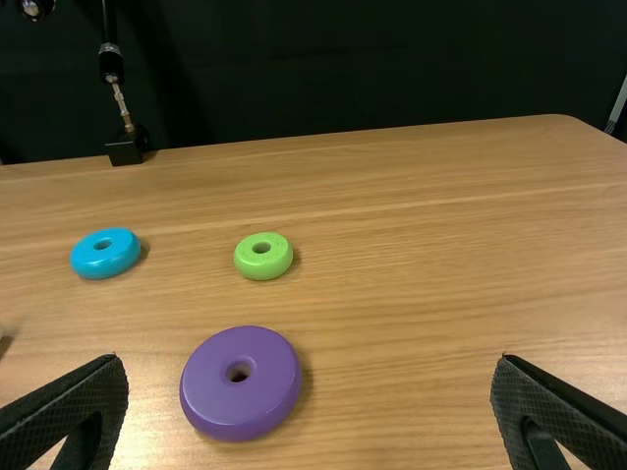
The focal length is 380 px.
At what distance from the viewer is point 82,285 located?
34.6 centimetres

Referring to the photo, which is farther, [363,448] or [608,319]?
[608,319]

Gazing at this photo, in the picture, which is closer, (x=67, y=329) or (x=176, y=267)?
(x=67, y=329)

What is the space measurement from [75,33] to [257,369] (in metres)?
0.678

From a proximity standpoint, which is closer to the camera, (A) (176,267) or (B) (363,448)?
(B) (363,448)

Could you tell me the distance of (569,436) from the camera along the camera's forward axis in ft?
0.220

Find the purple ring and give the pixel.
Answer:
(210, 387)

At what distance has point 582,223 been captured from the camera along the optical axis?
1.246 ft

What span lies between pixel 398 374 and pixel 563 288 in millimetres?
164

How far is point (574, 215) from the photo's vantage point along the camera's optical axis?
392 mm

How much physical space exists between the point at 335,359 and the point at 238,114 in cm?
56.3

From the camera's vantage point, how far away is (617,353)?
0.846 feet

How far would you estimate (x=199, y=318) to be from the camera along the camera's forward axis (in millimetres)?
305

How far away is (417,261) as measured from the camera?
0.348 metres

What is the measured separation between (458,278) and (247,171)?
12.31 inches

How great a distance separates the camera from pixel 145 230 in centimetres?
41.4

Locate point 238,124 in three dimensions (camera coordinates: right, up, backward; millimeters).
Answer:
(-142, 209, -719)

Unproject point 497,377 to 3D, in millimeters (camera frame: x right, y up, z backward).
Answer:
(45, -34, -92)
